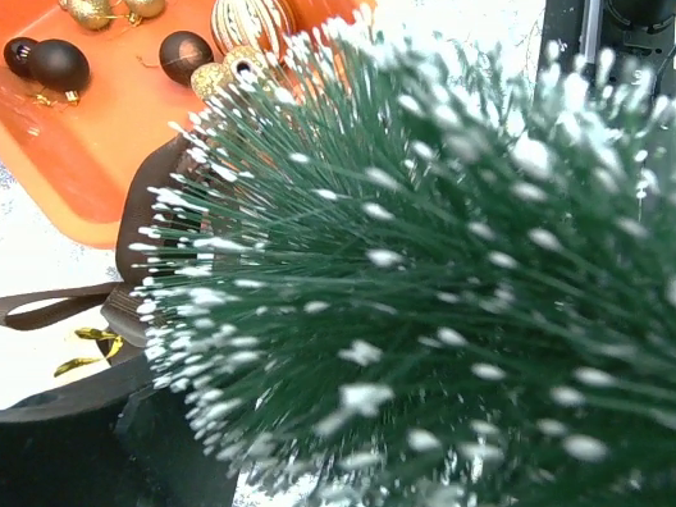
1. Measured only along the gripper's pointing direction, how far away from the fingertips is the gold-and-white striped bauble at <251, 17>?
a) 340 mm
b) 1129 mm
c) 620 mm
a)
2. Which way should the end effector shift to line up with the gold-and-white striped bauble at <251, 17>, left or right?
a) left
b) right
a)
